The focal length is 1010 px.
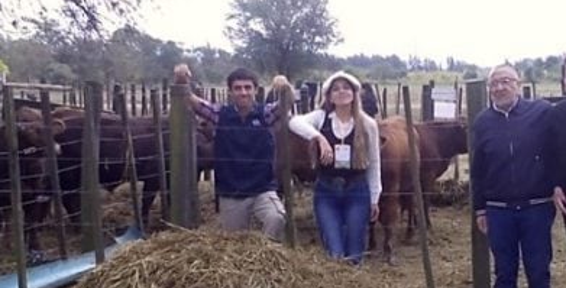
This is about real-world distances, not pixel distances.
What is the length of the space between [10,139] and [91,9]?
15.6ft

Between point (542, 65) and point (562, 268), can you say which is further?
point (542, 65)

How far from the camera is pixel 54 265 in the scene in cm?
912

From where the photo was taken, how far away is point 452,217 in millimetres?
12815

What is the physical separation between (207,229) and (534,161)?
2.16m

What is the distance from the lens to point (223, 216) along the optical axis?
24.7 ft

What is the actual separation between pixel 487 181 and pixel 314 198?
140cm

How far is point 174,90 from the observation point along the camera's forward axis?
22.8 ft

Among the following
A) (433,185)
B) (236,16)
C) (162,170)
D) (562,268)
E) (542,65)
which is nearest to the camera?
(562,268)

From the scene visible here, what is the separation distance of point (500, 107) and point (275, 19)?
40.4 m

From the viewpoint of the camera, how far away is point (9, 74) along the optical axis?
4546 cm

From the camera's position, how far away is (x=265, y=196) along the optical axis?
7476 mm

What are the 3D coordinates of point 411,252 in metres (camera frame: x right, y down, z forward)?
(1.36, 1.15, 10.63)

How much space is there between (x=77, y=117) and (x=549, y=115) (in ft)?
24.3

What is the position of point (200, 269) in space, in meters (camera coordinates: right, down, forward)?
(-0.49, 0.75, 6.06)

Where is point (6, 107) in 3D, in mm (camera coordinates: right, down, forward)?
(-2235, -289, 8528)

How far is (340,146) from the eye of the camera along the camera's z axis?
6839 mm

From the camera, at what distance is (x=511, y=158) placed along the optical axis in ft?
20.1

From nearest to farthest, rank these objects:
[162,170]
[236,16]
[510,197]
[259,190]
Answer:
[510,197] < [259,190] < [162,170] < [236,16]

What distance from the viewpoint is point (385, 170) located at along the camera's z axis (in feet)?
34.4

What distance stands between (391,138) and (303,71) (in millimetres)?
34734

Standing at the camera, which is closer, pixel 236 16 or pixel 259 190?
pixel 259 190

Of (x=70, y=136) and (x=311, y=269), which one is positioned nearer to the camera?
(x=311, y=269)
